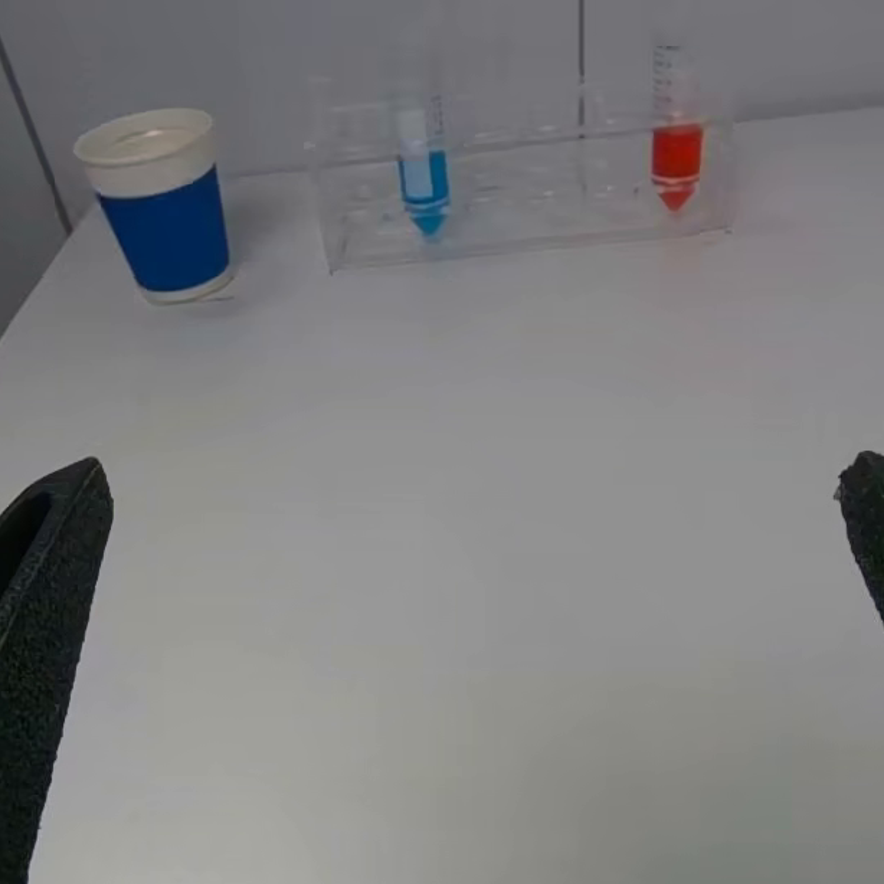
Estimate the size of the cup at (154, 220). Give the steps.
Physical size ≈ 11.4 cm
Endpoints: (140, 112), (166, 303)
Size in pixels = √((166 - 140)² + (303 - 112)²) = 193 px
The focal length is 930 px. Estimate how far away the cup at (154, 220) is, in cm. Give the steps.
Distance from the camera = focal length × physical size / size in pixels = 930 × 11.4 / 193 = 54.9 cm
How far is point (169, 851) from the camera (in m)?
0.30
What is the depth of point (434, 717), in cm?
32.7
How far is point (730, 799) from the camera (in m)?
0.29
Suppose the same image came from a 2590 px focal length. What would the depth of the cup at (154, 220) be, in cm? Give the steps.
Distance from the camera = focal length × physical size / size in pixels = 2590 × 11.4 / 193 = 153.0 cm
